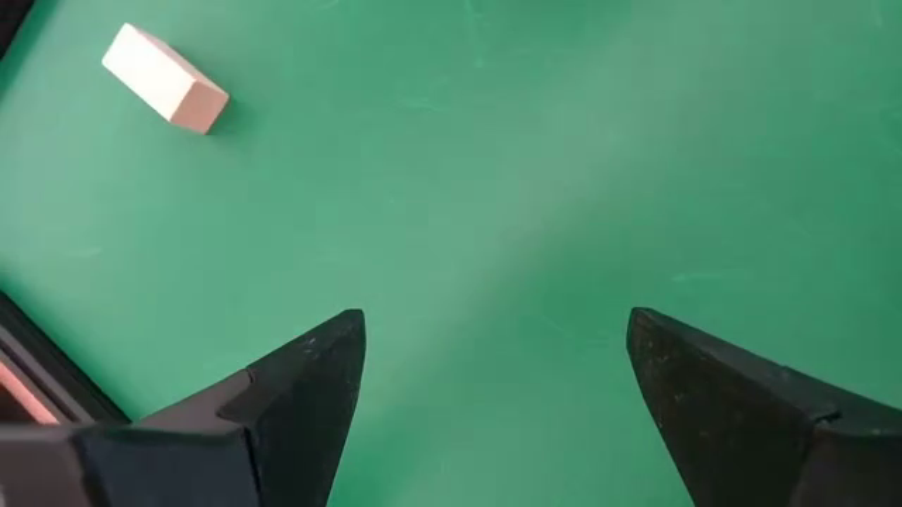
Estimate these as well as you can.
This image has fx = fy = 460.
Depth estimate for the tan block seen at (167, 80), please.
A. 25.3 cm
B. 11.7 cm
A
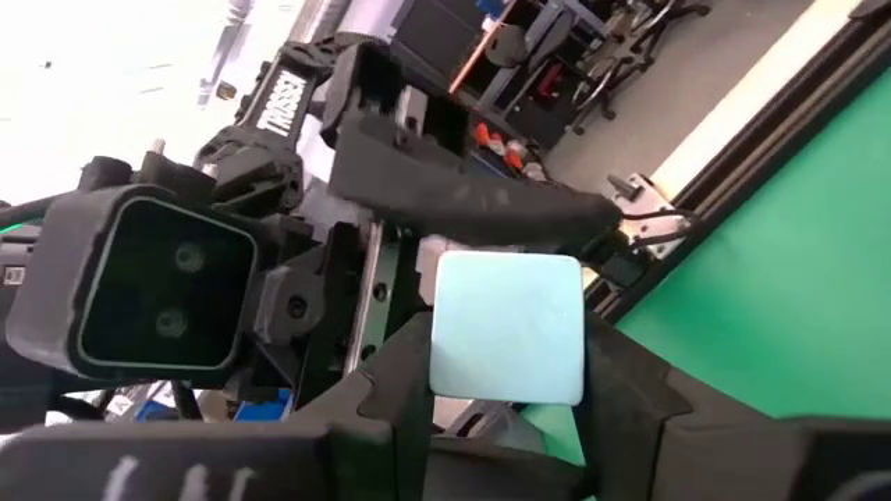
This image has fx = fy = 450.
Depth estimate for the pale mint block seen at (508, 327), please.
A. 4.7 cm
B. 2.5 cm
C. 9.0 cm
C
